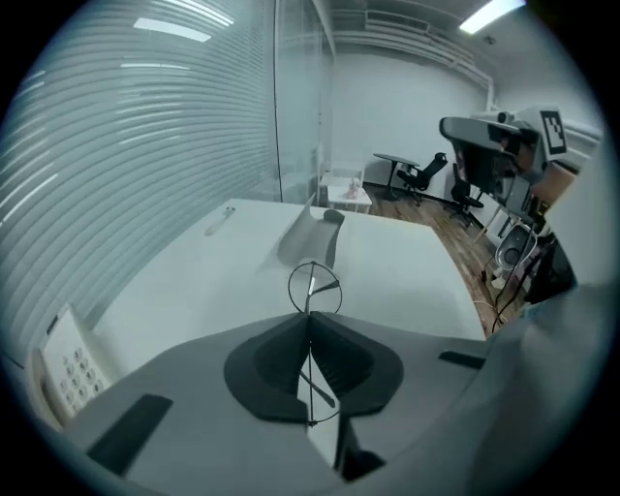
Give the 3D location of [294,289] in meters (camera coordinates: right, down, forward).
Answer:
(-0.020, 0.059, 0.191)

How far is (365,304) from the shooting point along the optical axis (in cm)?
17.2

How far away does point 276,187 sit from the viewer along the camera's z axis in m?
0.777

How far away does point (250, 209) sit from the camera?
358 millimetres

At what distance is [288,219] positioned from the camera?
0.324 m

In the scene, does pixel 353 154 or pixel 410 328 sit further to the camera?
pixel 353 154

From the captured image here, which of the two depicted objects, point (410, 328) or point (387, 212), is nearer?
point (410, 328)

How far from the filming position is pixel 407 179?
211.4 centimetres

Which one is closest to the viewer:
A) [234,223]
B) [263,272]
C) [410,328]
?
[410,328]

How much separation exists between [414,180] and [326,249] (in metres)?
2.748

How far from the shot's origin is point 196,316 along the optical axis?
150mm

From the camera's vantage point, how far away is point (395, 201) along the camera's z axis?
218.1cm

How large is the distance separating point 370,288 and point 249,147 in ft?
2.055

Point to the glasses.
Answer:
[315,288]

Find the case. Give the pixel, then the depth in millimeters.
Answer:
(310,235), 276 millimeters

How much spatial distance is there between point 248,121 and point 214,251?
515mm

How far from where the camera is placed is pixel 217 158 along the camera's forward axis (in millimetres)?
363

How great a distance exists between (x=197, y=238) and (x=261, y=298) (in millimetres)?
213

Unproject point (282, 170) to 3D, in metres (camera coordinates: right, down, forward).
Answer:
(-0.151, -0.432, 0.781)
